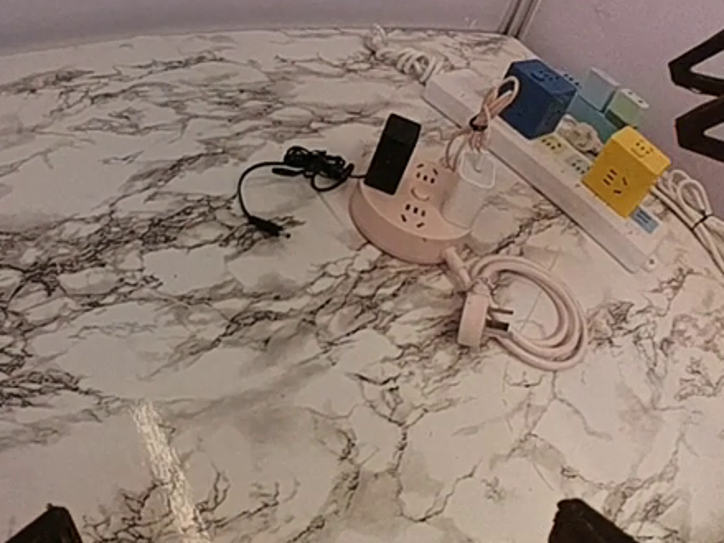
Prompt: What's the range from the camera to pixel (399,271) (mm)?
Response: roughly 416 millimeters

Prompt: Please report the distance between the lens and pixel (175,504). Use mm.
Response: roughly 259 millimeters

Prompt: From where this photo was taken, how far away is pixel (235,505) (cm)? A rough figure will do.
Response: roughly 27 centimeters

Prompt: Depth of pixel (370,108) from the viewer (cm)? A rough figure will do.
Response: roughly 56 centimeters

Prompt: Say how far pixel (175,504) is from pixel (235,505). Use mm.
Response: roughly 31 millimeters

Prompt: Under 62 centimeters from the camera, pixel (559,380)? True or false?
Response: true

